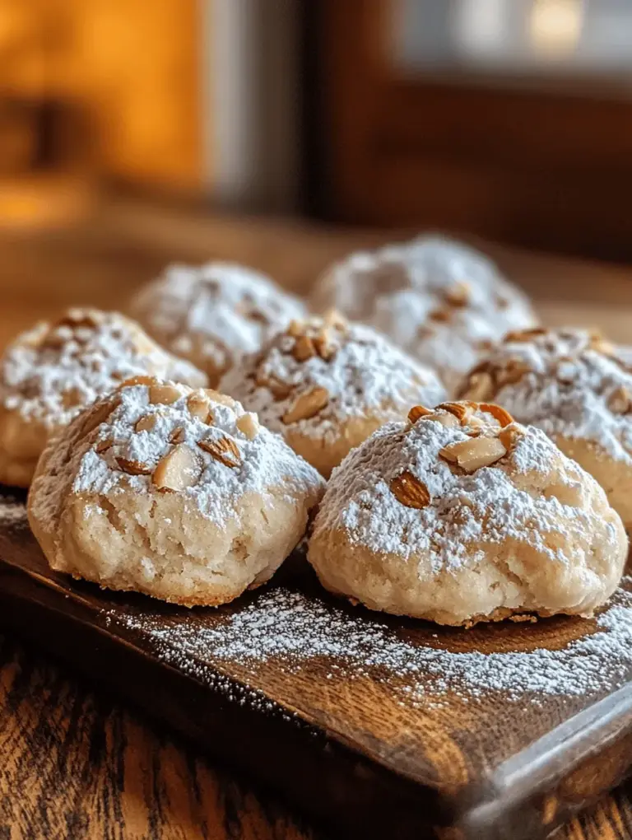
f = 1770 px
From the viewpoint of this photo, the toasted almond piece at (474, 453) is 30.6 centimeters away.
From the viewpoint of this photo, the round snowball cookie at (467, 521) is 30.0 centimeters away.
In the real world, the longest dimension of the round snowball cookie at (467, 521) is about 5.3 centimeters.
